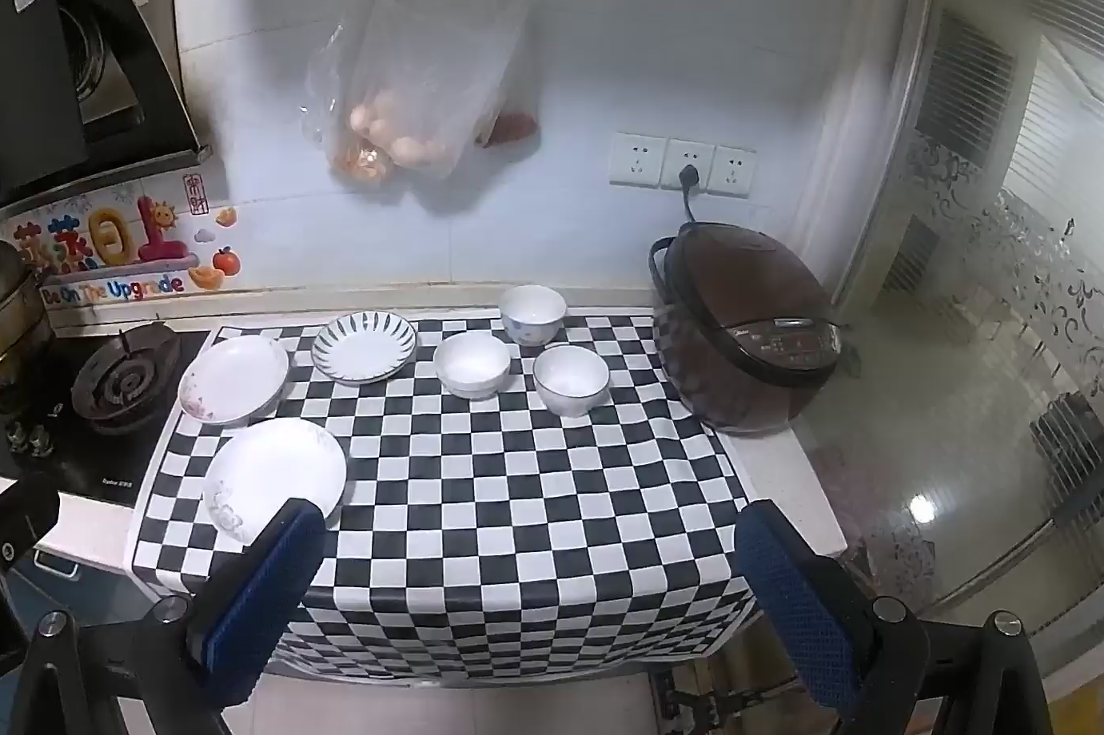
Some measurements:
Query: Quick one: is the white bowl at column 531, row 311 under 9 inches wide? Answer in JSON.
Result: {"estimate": true}
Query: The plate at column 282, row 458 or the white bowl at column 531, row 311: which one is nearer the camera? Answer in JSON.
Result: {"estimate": "plate"}
